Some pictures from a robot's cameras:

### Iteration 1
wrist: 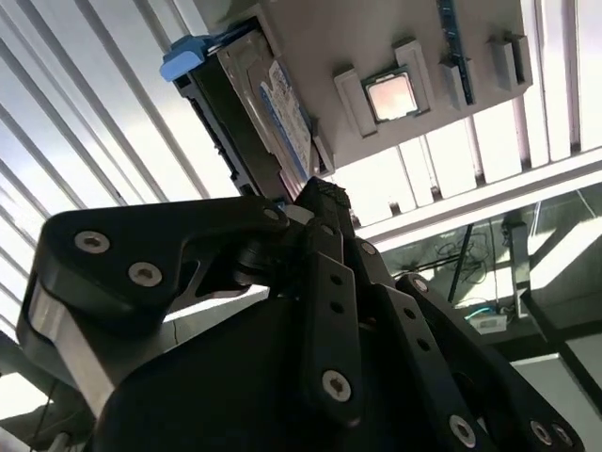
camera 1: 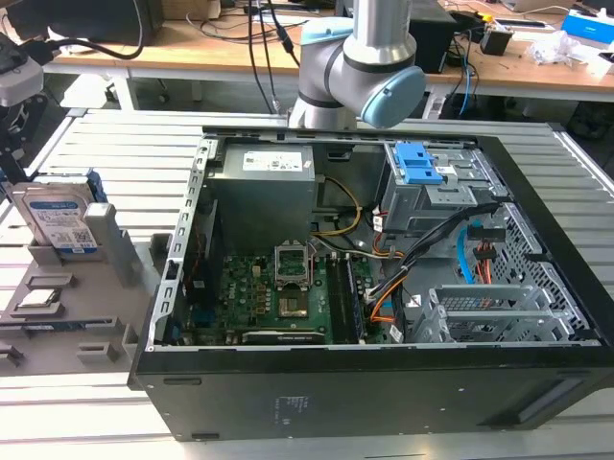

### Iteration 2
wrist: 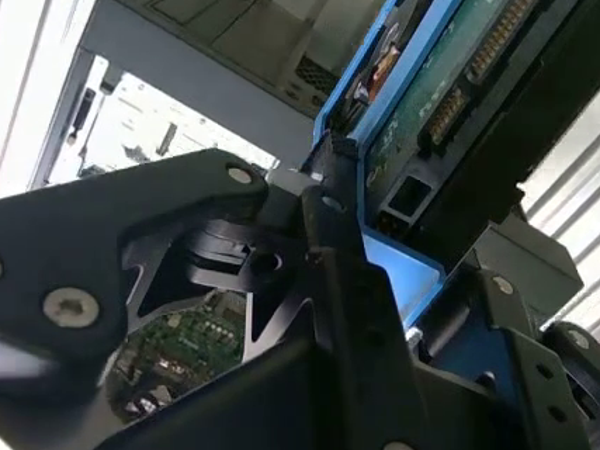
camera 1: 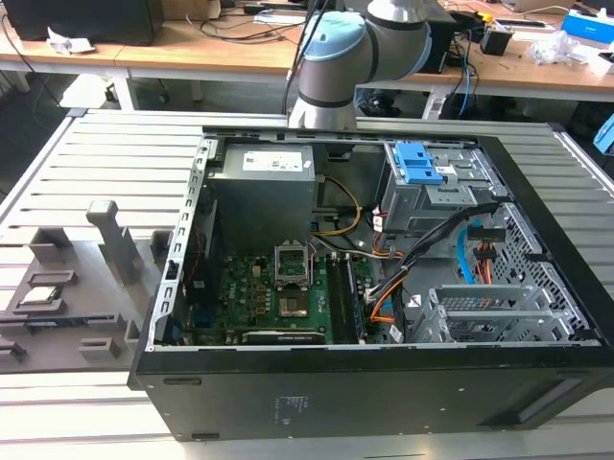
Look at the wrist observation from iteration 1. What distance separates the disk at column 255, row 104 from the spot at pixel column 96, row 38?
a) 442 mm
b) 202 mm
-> b
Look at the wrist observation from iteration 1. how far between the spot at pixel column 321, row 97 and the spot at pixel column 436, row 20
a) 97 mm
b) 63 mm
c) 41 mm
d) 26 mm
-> a
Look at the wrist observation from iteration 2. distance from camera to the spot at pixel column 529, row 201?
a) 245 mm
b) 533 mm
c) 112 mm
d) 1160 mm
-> b
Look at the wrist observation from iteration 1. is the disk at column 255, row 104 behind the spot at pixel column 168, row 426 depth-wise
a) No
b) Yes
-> b
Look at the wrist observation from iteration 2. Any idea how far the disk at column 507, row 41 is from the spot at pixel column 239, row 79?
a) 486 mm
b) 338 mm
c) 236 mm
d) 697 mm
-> c
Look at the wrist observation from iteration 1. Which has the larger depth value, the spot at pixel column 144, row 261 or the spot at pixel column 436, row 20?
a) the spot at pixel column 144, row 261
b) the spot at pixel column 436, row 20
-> b
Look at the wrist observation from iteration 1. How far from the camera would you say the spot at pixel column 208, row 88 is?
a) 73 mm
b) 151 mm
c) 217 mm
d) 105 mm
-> b
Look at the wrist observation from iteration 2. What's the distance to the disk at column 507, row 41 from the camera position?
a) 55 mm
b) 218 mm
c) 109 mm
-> c
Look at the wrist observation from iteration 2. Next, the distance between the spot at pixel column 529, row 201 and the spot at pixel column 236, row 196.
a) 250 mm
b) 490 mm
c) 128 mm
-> b
